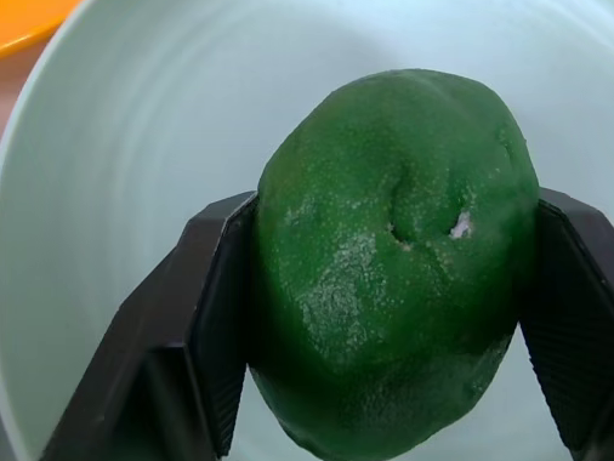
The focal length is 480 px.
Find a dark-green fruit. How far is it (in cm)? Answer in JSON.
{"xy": [394, 235], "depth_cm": 6.9}
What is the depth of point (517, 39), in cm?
15.3
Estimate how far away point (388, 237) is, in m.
0.068
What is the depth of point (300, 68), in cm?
14.3
